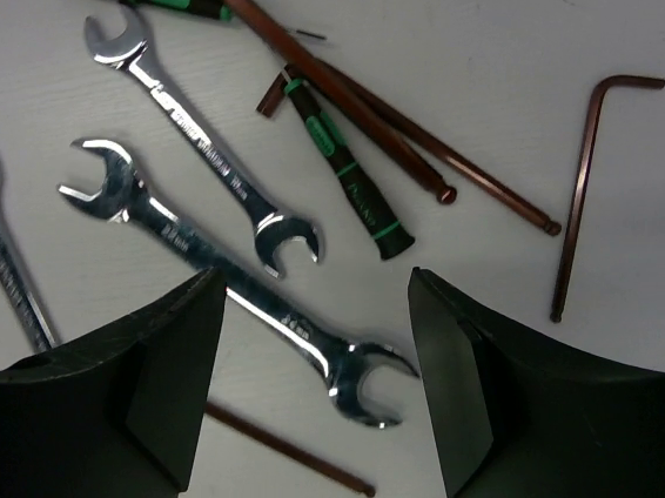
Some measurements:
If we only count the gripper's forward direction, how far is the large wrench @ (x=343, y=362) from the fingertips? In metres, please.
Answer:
0.018m along the approach axis.
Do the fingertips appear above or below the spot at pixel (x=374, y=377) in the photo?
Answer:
The fingertips appear above the spot at pixel (x=374, y=377) in the photo.
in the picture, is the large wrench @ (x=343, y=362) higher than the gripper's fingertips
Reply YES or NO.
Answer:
NO.
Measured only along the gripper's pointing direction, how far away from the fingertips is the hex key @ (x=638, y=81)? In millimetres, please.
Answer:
110mm forward.
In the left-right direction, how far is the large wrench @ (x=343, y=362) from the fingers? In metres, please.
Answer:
That's 0.015m to the right.
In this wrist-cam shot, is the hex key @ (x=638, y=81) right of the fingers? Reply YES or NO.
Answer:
YES.
